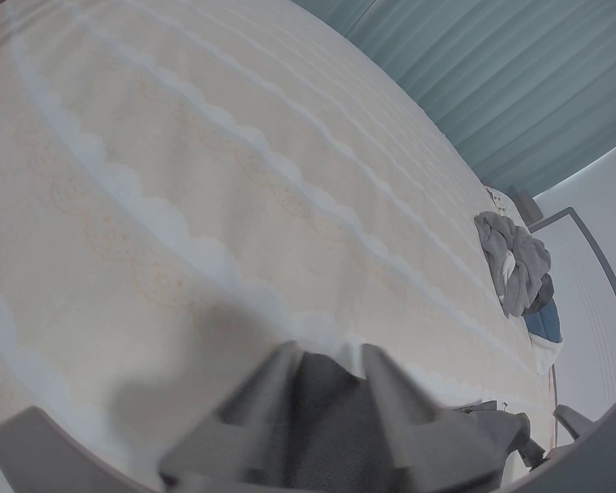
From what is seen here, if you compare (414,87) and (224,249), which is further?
(414,87)

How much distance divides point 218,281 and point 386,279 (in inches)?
4.17

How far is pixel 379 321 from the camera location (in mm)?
120

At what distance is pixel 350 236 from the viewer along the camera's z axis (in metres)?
0.137

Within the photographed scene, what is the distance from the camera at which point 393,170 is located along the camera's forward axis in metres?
0.225

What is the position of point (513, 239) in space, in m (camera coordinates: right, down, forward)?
(0.434, -0.012, 0.333)

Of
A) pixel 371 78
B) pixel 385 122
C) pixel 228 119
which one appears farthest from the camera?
pixel 371 78

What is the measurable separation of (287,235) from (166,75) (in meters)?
0.144

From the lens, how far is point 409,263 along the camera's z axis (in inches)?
6.40

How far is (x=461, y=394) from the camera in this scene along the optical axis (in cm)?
13.4

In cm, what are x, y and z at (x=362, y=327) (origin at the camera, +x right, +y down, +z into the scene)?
(3.0, 4.5, 11.2)

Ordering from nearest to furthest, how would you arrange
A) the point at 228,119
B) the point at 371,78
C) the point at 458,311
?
the point at 228,119 < the point at 458,311 < the point at 371,78

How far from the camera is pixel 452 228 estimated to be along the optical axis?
26.5 cm

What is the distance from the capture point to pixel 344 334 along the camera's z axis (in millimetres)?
104

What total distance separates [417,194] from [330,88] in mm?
179

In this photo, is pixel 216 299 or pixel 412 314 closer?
pixel 216 299

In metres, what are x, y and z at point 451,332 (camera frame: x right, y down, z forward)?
(0.128, 0.079, 0.159)

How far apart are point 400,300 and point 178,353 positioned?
5.18 inches

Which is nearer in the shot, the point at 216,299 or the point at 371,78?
the point at 216,299

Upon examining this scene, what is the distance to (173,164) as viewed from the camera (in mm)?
91

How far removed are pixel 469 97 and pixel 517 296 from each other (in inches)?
51.19

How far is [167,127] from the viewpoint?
96 mm

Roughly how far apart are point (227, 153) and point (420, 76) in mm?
1439
